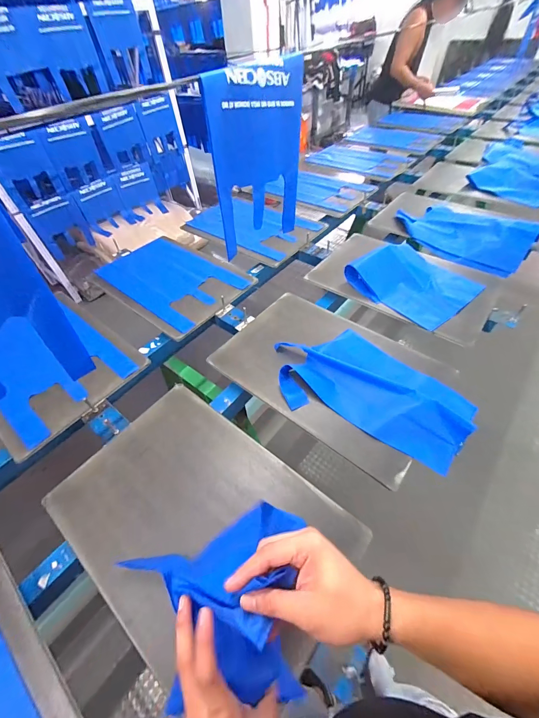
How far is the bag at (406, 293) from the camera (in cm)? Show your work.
Endpoints: (355, 259), (458, 313)
Real size ≈ 40.0 cm
Size in the image = √((458 - 355)² + (313 - 259)²) = 116 px
Focal length ≈ 300 px
Depth = focal length × real size / size in the image = 300 × 40.0 / 116 = 103.4 cm
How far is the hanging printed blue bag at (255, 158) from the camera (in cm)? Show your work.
Endpoints: (256, 62), (285, 234)
Real size ≈ 45.7 cm
Size in the image = √((285 - 256)² + (234 - 62)²) = 174 px
Depth = focal length × real size / size in the image = 300 × 45.7 / 174 = 78.8 cm
